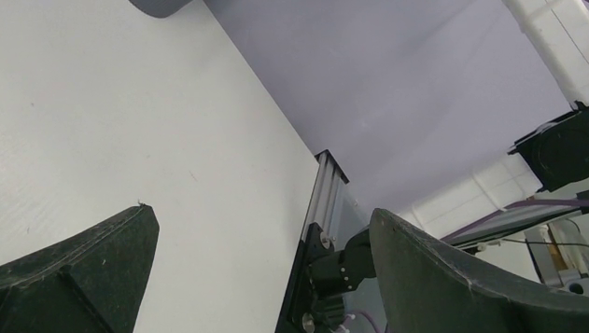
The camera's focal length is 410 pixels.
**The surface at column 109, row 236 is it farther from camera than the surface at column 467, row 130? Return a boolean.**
false

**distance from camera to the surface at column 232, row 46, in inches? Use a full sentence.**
From the look of it, the surface at column 232, row 46 is 27.6 inches from the camera.

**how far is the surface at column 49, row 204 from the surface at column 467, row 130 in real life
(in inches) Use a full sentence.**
The surface at column 467, row 130 and the surface at column 49, row 204 are 27.8 inches apart.

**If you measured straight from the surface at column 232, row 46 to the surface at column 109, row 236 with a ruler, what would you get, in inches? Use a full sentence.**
The straight-line distance between the surface at column 232, row 46 and the surface at column 109, row 236 is 25.2 inches.

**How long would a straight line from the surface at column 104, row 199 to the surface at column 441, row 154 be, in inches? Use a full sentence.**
As the crow flies, the surface at column 104, row 199 to the surface at column 441, row 154 is 25.6 inches.

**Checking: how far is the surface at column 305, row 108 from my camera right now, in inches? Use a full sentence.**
The surface at column 305, row 108 lies at roughly 31.7 inches from the camera.

